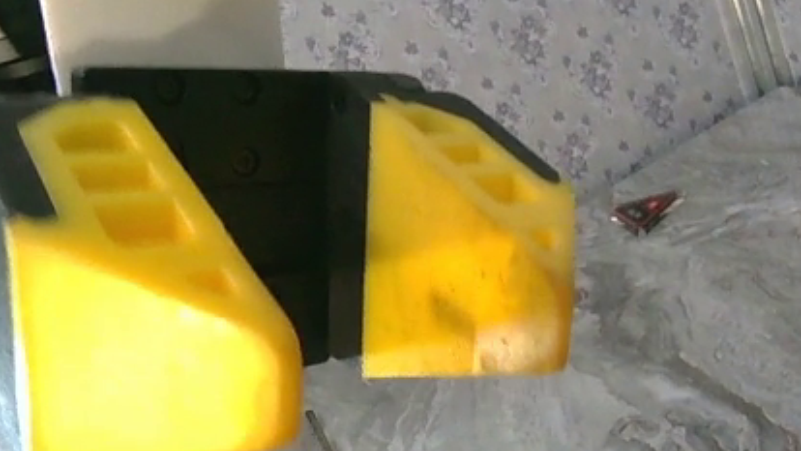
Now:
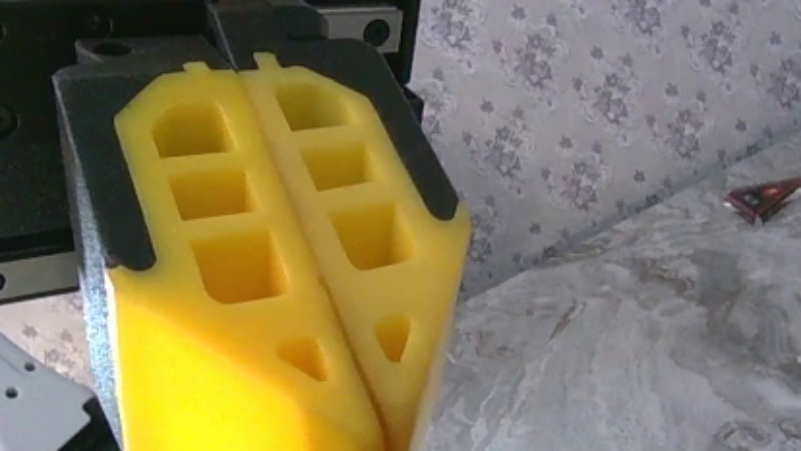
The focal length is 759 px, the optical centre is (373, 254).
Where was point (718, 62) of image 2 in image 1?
[599, 89]
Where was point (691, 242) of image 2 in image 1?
[584, 256]
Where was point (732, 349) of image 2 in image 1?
[623, 351]
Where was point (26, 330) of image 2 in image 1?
out of view
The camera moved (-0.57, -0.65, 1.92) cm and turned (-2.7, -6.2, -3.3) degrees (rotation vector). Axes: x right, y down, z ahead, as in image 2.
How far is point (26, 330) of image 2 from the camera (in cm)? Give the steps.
In image 1: out of view, so can't triangulate
Estimated depth ≈ 63.7 cm
